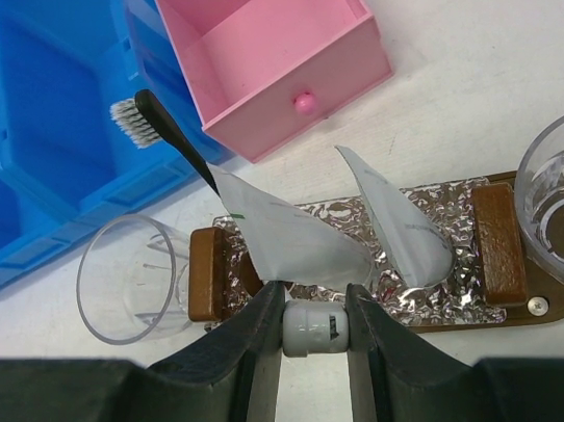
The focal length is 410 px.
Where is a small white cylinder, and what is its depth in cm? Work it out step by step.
Position in the image: (314, 325)
Edges: (315, 301), (315, 352)
Span in the image = 352 - 301 = 51 px
Actual span ≈ 1.6 cm
Distance from the camera = focal length · actual span / span in the image = 410 · 1.6 / 51 = 12.9 cm
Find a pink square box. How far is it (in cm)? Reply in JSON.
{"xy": [273, 61], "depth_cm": 38.7}
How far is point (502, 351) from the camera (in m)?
0.277
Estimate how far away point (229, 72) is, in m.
0.404
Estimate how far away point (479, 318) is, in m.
0.203
